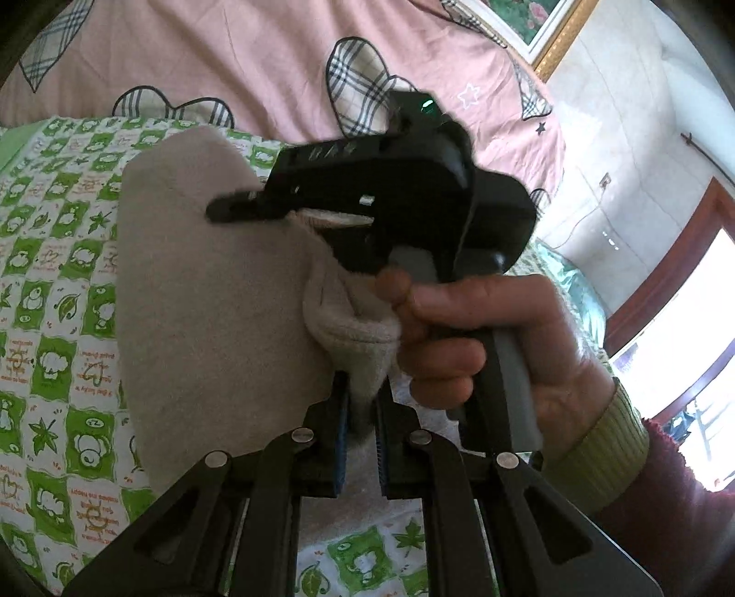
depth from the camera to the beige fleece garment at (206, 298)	4.8in.
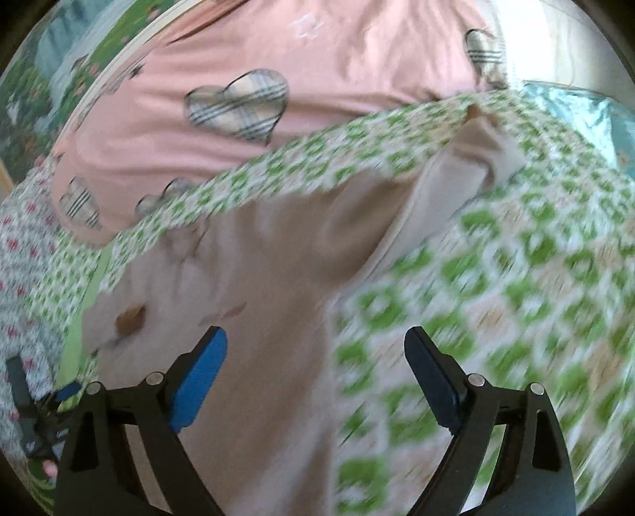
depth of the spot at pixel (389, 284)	8.1in.
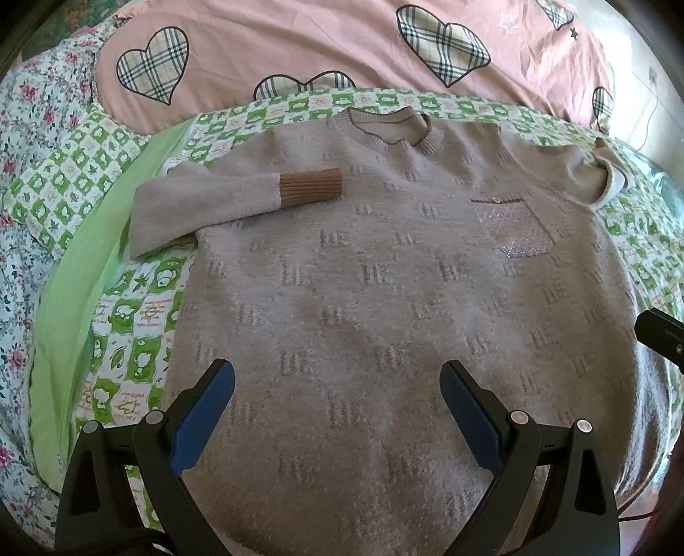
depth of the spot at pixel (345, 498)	4.6in.
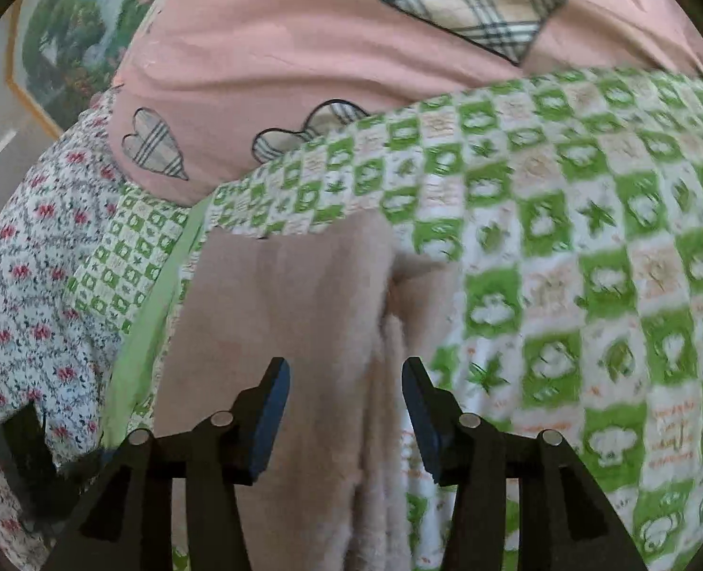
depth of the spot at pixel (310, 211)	12.5in.
